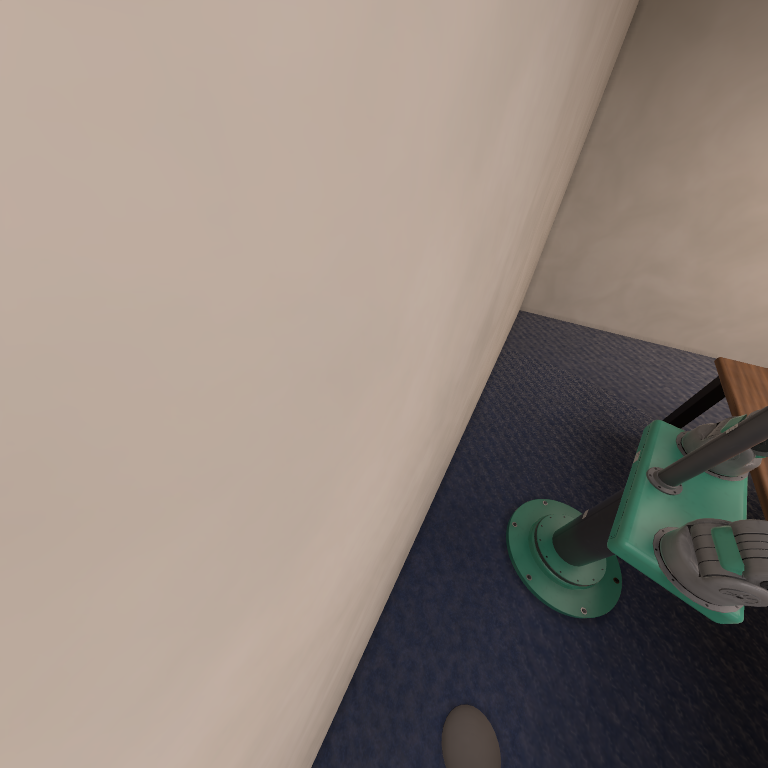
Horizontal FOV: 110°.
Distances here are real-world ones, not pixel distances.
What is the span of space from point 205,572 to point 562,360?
2938 millimetres

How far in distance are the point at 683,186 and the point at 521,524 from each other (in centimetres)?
261.0

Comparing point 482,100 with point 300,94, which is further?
point 482,100

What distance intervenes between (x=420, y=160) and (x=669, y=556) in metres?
1.060

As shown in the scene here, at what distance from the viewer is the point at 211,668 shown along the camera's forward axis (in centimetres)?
16.7

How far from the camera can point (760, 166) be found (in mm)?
1707

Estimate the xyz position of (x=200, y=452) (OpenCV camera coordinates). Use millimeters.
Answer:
(-71, 27, 104)

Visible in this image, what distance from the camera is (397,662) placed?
3.938ft

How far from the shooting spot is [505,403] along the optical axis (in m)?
2.165

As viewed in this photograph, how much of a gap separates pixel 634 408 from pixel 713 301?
1.159 meters

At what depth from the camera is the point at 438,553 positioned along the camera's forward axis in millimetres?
1478

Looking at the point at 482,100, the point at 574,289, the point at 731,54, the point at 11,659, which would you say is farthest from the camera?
the point at 574,289

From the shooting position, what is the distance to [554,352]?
2.560m

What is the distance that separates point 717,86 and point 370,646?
364.6 cm

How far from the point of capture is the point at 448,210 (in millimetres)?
231

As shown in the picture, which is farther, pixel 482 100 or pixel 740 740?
pixel 740 740

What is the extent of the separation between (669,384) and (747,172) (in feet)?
4.809

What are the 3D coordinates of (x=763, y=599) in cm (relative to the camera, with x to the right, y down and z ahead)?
(79.6, 45.2, 56.5)

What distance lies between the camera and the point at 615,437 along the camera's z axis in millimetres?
1928

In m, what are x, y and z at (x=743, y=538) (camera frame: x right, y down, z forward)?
(0.794, 0.341, 0.594)

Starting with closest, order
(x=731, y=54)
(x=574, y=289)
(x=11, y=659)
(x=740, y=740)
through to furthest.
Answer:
(x=11, y=659)
(x=740, y=740)
(x=731, y=54)
(x=574, y=289)

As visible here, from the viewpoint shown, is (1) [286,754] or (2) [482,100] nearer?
(2) [482,100]

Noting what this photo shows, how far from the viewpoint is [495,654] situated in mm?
1208
